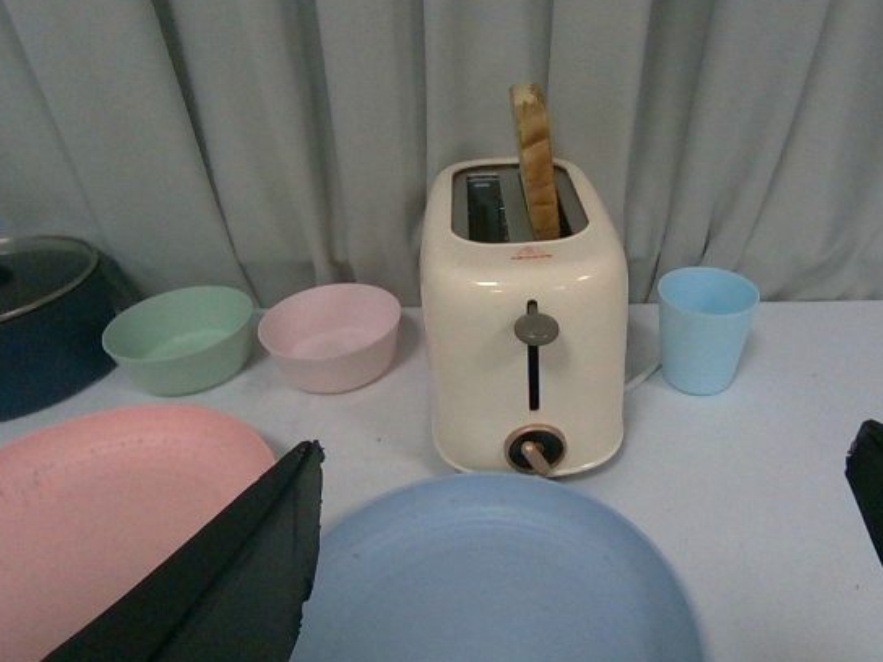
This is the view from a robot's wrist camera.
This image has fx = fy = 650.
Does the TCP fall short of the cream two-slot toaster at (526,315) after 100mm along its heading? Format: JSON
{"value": true}
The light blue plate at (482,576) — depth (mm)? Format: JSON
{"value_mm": 377}
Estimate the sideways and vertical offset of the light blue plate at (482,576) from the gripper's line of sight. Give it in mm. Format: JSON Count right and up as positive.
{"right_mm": -23, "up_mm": -260}
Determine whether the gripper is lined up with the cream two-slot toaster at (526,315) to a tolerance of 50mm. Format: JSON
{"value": false}
